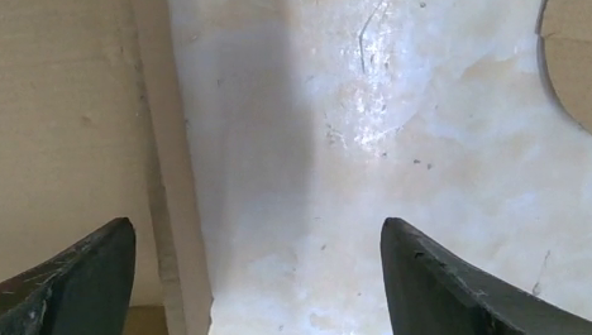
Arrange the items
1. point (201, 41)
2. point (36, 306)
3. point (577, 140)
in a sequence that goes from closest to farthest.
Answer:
point (36, 306)
point (201, 41)
point (577, 140)

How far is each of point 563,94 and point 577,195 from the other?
0.045 m

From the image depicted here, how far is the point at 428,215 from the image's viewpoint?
0.215 metres

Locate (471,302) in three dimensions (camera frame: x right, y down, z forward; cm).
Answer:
(2.8, 2.2, 9.1)

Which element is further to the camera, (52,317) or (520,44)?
(520,44)

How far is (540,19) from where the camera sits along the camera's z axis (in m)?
0.193

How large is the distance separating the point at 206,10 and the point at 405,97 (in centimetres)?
7.6

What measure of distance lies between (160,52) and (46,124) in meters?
0.059

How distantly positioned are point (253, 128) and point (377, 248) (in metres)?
0.069

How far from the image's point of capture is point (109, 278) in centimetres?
12.1

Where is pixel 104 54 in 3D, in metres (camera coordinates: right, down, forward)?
(-0.065, -0.038, 0.180)

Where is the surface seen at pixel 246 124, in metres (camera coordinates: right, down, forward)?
(-0.018, -0.015, 0.194)

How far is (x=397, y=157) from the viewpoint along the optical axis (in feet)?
0.672

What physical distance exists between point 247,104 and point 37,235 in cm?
9.3

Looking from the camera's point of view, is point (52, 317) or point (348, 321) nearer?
point (52, 317)

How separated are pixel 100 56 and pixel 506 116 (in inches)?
5.76

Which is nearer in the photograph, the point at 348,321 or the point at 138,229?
the point at 138,229

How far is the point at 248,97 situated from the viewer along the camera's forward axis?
0.627ft

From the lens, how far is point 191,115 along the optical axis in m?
0.191

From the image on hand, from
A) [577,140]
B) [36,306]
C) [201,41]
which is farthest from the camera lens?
[577,140]

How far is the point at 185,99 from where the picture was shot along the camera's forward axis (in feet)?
0.620

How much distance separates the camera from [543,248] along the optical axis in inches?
8.87

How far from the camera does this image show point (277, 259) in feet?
0.703
